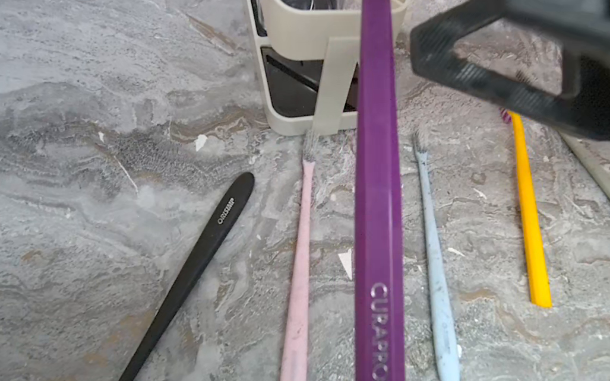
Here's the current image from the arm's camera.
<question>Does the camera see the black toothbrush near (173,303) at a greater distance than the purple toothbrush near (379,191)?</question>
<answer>Yes.</answer>
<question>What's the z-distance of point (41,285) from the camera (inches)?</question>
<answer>10.4 in.</answer>
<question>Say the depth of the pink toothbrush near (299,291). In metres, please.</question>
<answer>0.260 m.</answer>
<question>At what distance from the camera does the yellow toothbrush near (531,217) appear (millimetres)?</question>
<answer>286 mm.</answer>
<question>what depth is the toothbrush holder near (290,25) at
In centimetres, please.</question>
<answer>21.2 cm.</answer>
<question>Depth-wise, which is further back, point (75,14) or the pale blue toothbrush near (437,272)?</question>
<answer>Point (75,14).</answer>
